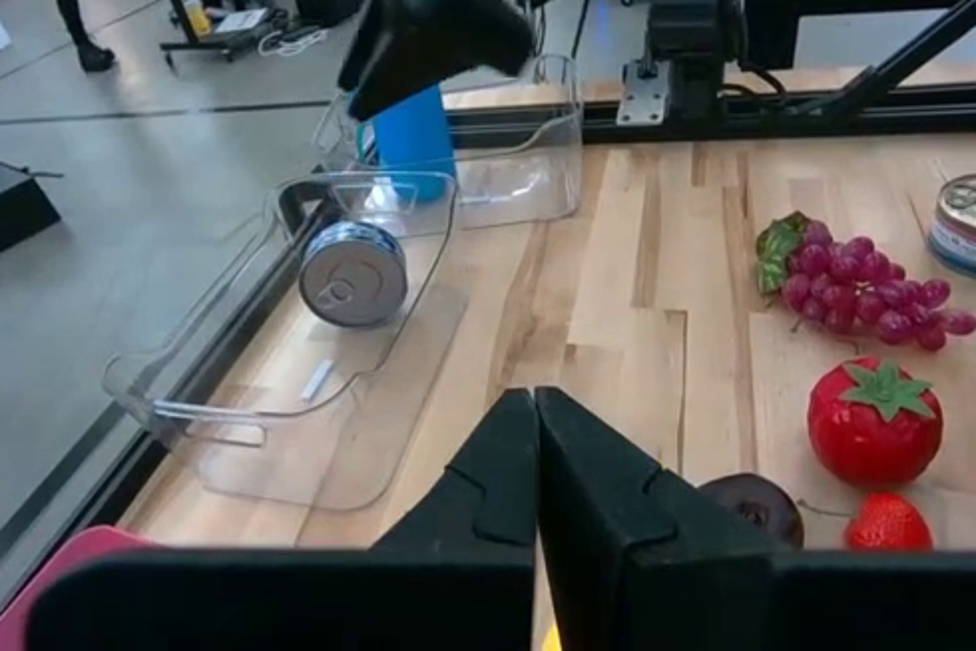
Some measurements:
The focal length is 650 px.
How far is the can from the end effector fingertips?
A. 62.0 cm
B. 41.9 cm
B
